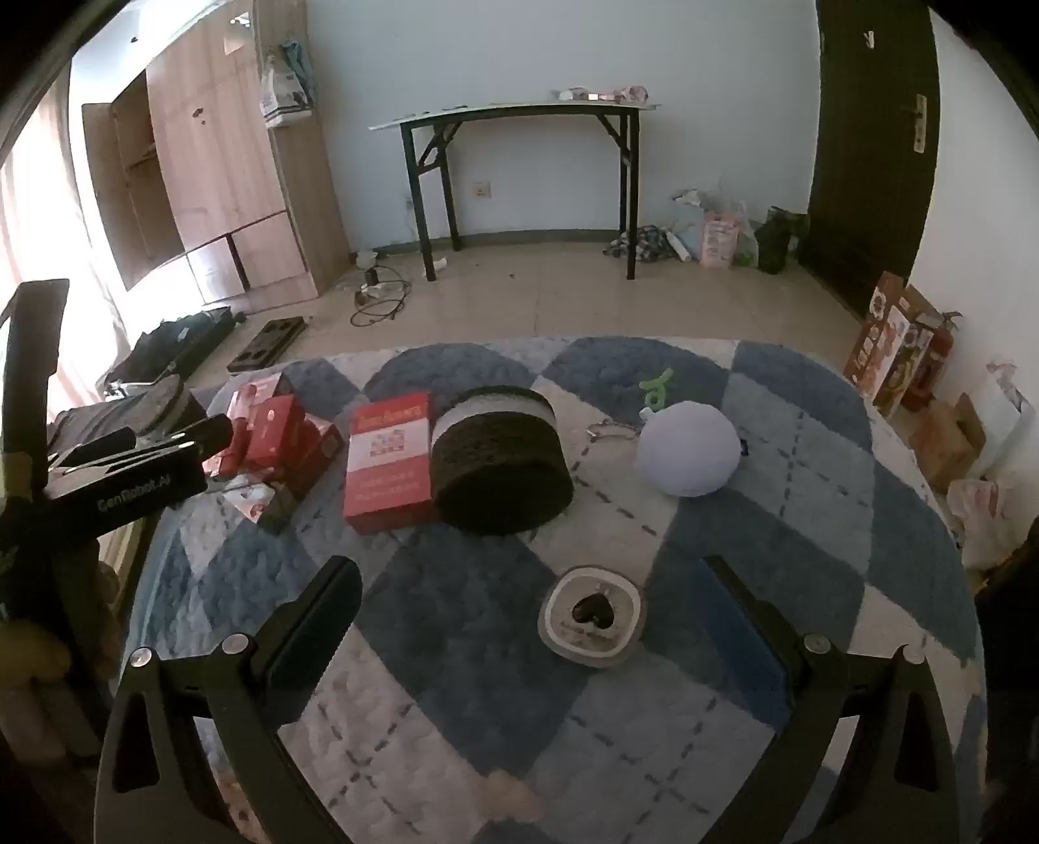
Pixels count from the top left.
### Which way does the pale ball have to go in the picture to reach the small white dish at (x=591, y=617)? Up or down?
down

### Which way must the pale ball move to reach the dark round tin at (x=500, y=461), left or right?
left

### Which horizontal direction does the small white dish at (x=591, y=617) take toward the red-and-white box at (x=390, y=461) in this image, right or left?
left

